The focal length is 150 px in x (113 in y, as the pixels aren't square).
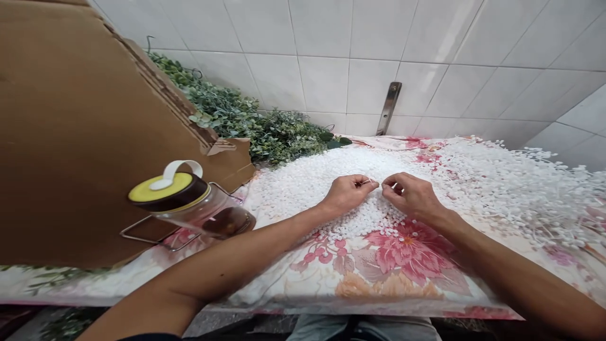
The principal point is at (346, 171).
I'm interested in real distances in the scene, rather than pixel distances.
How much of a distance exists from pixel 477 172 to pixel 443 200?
132mm

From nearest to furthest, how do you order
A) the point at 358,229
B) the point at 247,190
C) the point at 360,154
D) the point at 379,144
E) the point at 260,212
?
1. the point at 358,229
2. the point at 260,212
3. the point at 247,190
4. the point at 360,154
5. the point at 379,144

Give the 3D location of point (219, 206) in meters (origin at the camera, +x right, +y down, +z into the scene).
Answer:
(-0.198, 0.073, 0.238)

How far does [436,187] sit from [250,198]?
0.49m

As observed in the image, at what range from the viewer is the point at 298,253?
27.5 centimetres

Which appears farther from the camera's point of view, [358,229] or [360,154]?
[360,154]

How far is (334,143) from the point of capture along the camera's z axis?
528mm

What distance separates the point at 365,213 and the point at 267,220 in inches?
8.36

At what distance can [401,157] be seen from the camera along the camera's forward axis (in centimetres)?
53.1

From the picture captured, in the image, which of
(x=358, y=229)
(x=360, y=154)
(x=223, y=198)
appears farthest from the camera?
(x=360, y=154)

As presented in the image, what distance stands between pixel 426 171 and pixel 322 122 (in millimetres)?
442

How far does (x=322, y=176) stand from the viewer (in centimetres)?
39.8

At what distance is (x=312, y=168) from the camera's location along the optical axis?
0.42 meters

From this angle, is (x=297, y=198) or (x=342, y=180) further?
(x=297, y=198)

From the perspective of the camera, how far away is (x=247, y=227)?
0.963 feet

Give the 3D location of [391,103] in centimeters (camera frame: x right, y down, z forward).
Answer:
(15.7, -31.0, 53.9)

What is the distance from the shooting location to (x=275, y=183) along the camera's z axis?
1.289ft

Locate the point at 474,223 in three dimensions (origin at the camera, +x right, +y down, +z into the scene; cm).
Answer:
(28.8, 15.6, 34.5)

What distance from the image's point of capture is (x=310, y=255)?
0.27m

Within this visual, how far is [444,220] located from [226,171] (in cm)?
45.6

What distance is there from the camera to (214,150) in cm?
29.7

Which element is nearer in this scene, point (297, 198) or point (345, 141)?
point (297, 198)

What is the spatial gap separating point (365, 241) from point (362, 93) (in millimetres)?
566
